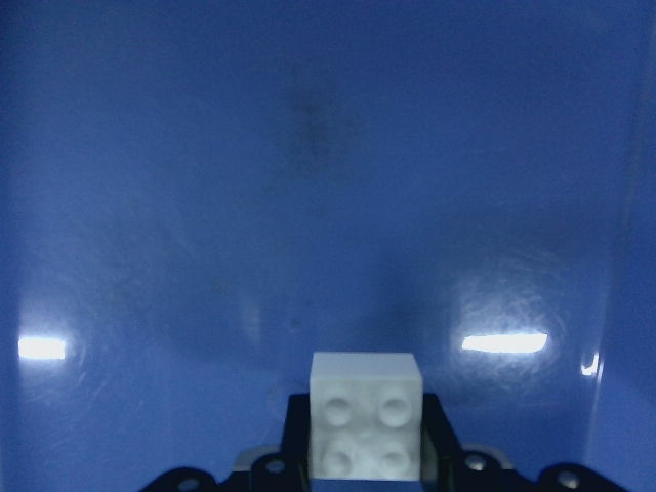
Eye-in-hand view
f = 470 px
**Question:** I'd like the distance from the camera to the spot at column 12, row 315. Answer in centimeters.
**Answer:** Measured from the camera, the spot at column 12, row 315 is 16.5 centimeters away.

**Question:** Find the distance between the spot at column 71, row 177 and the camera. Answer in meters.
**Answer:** The distance from the camera to the spot at column 71, row 177 is 0.157 meters.

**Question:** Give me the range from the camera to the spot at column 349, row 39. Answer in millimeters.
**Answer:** In camera coordinates, the spot at column 349, row 39 has a depth of 149 millimeters.

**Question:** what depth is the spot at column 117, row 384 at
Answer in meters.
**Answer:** The camera sees the spot at column 117, row 384 at a depth of 0.170 meters.

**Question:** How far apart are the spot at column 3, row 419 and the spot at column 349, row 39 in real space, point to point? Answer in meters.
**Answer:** The distance from the spot at column 3, row 419 to the spot at column 349, row 39 is 0.181 meters.

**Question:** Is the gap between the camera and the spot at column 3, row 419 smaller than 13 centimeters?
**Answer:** No

